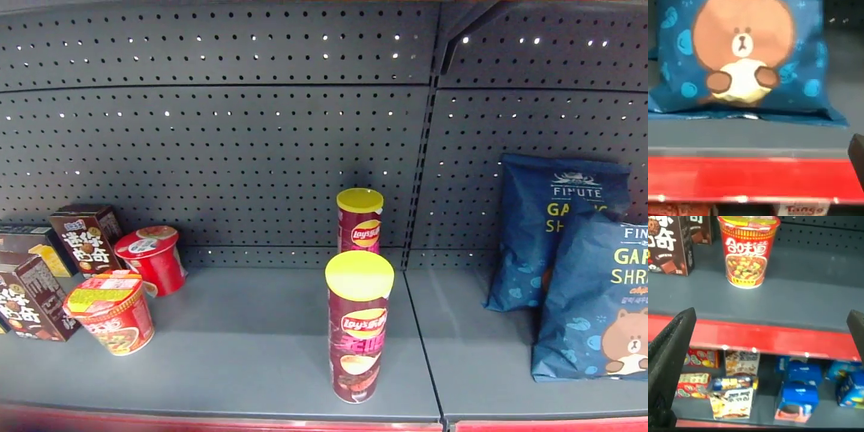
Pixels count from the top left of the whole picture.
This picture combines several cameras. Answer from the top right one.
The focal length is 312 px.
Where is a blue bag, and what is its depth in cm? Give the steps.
Position in the image: (740, 46)
Opposite edges: (658, 46), (827, 53)
Size in pixels = sqrt((827 - 658)**2 + (53 - 46)**2) = 169 px
Real size ~ 15.8 cm
Distance from the camera = focal length * real size / size in pixels = 312 * 15.8 / 169 = 29.2 cm
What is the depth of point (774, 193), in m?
0.292
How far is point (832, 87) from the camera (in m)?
0.371
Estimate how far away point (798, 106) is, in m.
0.304
